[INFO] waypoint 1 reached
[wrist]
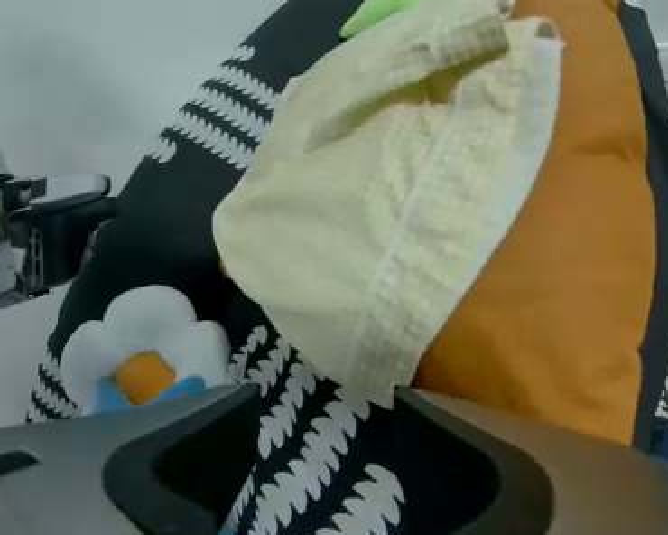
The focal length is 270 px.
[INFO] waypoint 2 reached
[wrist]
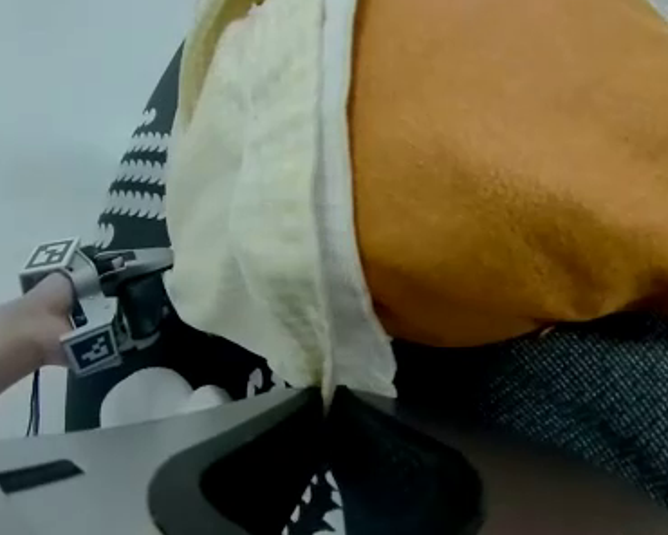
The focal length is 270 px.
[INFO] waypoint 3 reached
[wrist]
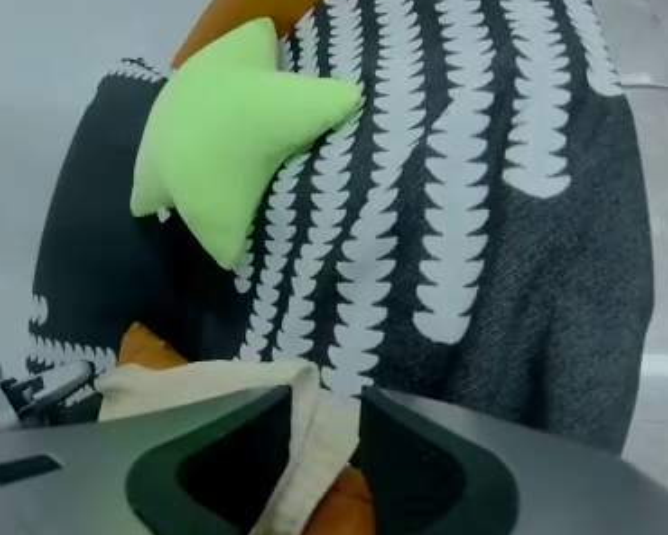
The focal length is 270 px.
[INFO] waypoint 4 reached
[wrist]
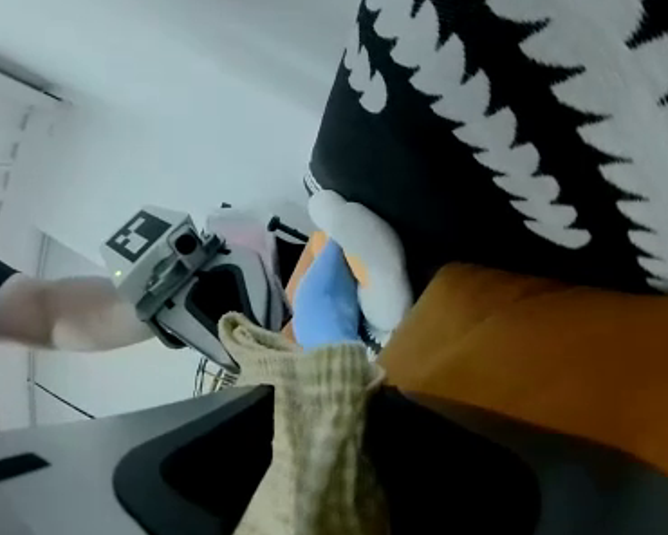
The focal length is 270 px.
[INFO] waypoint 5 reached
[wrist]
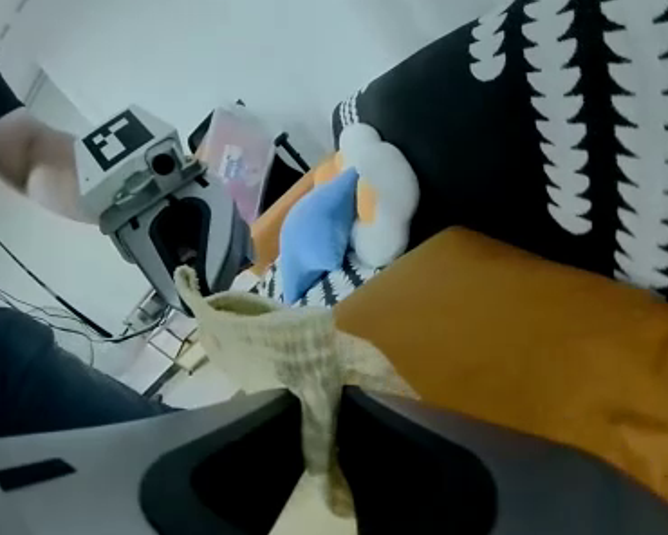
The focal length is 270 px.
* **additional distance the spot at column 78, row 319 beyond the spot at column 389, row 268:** 161.5 centimetres
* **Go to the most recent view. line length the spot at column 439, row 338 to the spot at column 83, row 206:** 30.5 centimetres
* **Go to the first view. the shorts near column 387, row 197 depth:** 14.6 centimetres
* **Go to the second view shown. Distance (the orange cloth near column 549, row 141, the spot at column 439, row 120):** 2.9 centimetres
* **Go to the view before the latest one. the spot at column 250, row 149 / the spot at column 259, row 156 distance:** 5.7 centimetres
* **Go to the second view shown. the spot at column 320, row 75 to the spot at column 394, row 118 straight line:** 2.8 centimetres
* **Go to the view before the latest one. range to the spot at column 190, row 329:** 18.3 centimetres
